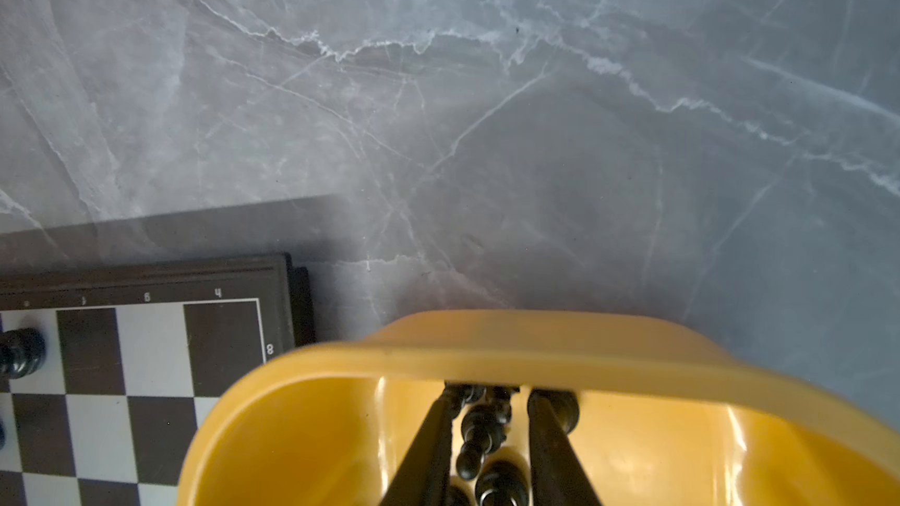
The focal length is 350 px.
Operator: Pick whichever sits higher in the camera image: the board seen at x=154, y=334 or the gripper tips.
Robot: the board seen at x=154, y=334
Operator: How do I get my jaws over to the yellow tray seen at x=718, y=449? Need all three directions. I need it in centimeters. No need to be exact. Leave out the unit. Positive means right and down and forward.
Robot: 8, 3, 1
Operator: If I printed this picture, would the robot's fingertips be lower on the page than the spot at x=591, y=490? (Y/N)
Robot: N
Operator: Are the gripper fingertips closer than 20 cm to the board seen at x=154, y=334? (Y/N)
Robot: Y
